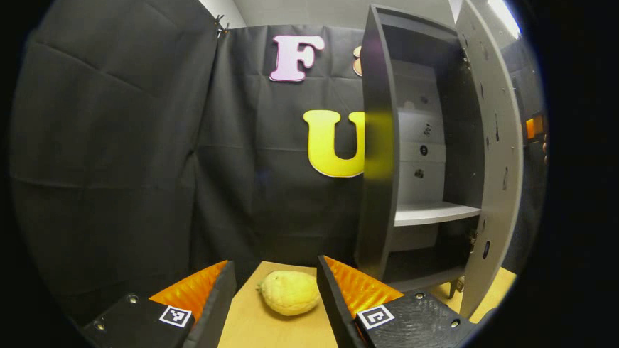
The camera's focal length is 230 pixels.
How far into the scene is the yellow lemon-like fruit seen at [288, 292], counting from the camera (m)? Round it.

0.58

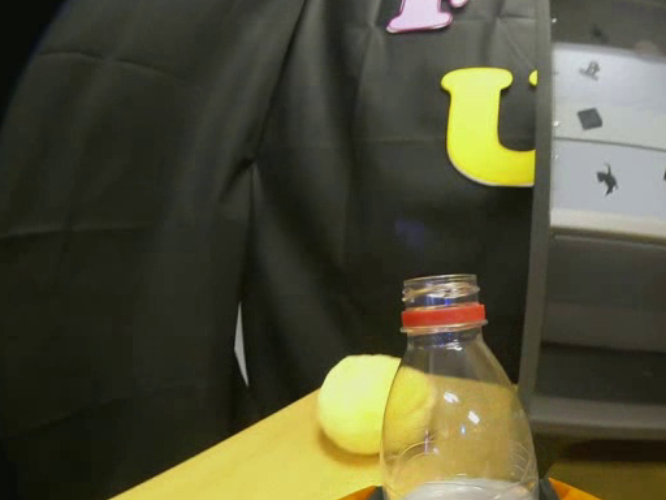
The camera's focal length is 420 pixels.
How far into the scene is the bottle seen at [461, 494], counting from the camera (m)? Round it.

0.10

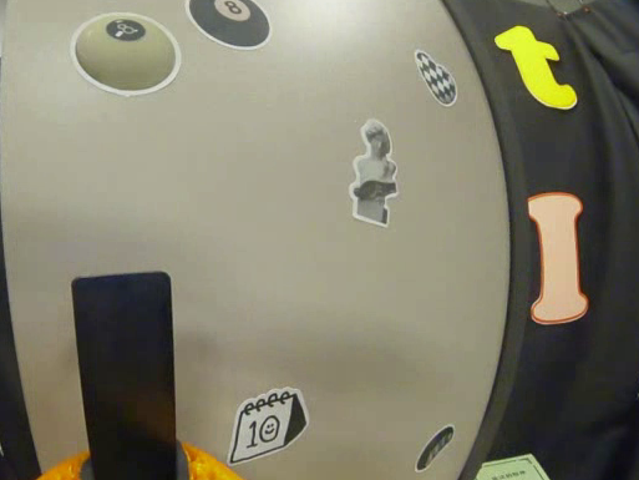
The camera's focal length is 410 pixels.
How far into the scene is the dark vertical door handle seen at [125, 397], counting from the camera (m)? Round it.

0.09

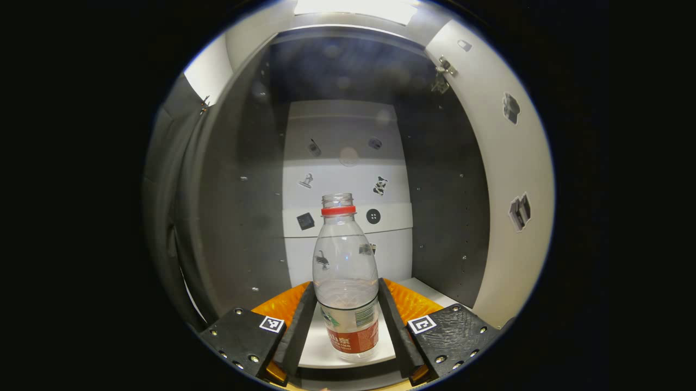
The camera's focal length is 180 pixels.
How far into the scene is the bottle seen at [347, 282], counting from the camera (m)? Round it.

0.11

